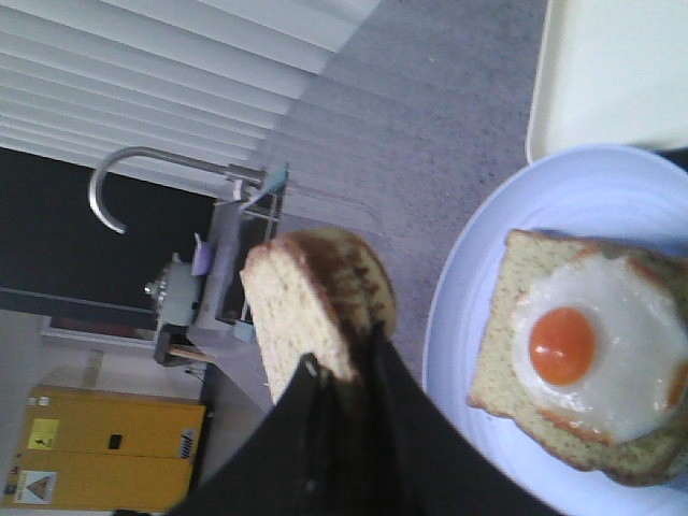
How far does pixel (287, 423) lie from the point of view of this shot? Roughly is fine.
8 cm

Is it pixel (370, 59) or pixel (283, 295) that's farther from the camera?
Pixel (370, 59)

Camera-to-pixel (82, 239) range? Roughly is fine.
178 cm

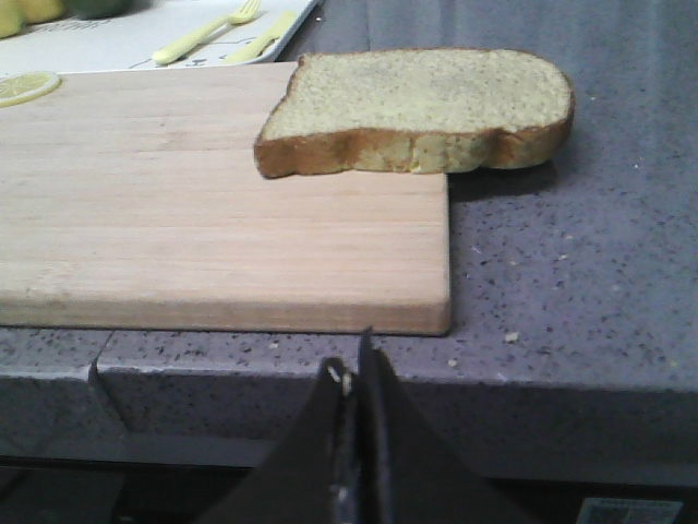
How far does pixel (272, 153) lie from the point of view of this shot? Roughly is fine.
24 cm

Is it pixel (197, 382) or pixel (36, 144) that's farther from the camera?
Pixel (36, 144)

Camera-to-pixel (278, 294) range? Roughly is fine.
18 cm

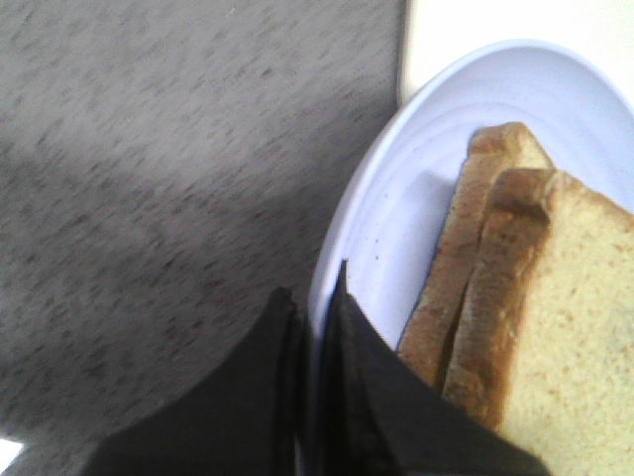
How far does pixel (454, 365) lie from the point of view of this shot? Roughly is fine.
15 cm

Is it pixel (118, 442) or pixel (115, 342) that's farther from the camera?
Pixel (115, 342)

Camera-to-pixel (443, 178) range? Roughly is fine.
20 cm

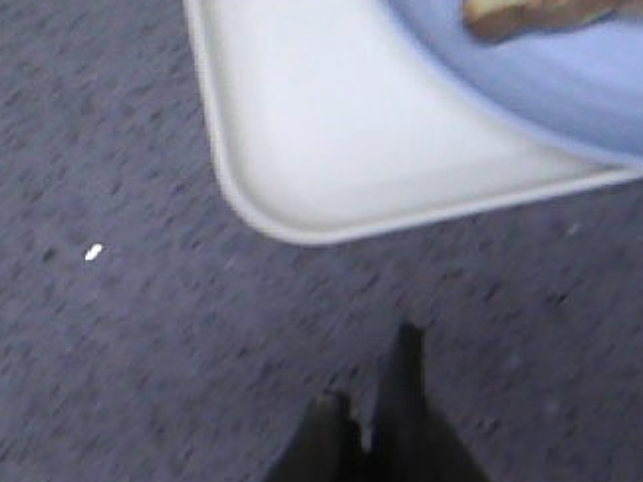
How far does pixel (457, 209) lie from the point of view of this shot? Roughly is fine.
30 cm

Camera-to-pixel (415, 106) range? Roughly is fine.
32 cm

